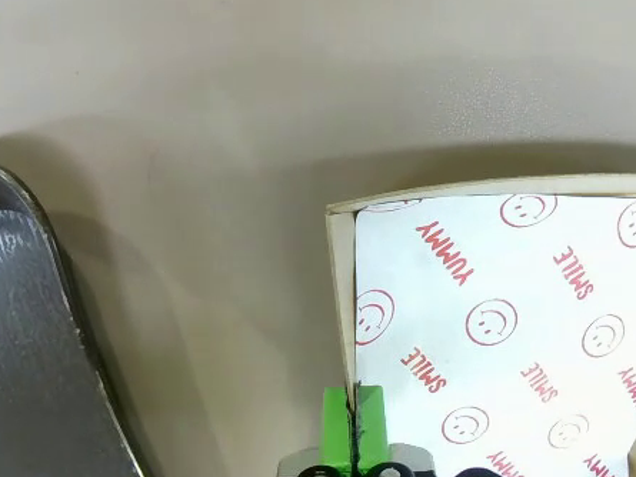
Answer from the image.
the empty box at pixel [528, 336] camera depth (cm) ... 15.3
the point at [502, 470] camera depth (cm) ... 17.2
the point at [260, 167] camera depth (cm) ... 15.1
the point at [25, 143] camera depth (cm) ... 15.1
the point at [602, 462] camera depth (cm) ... 17.1
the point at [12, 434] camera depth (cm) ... 18.6
